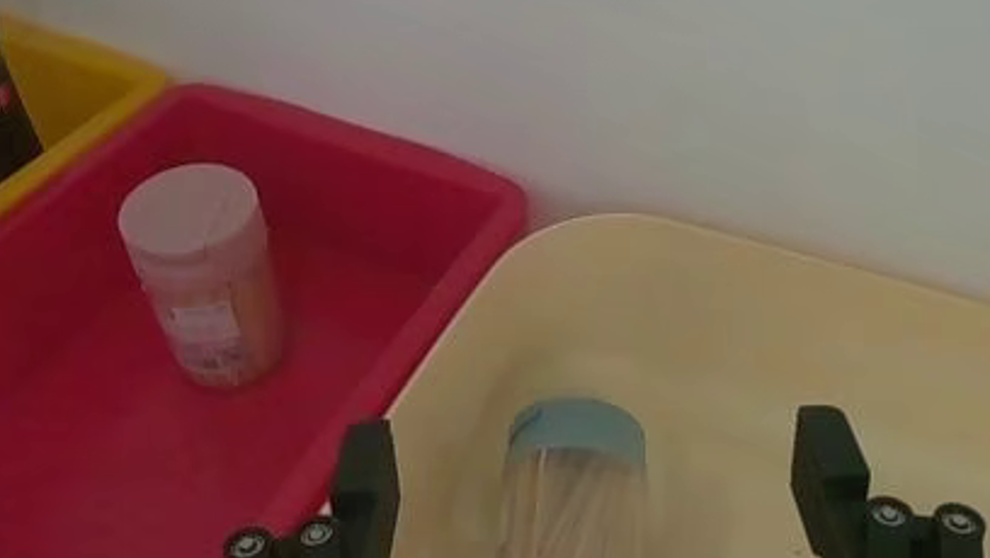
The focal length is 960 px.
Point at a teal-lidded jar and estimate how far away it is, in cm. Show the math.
Location: (571, 498)
Opposite edges: (499, 515), (647, 522)
Size in the image = sqrt((647 - 499)**2 + (522 - 515)**2) = 148 px
Real size ~ 5.0 cm
Distance from the camera = focal length * real size / size in the image = 960 * 5.0 / 148 = 32.4 cm
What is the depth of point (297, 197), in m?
0.427
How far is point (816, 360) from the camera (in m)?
0.361
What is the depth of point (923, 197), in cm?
32.4
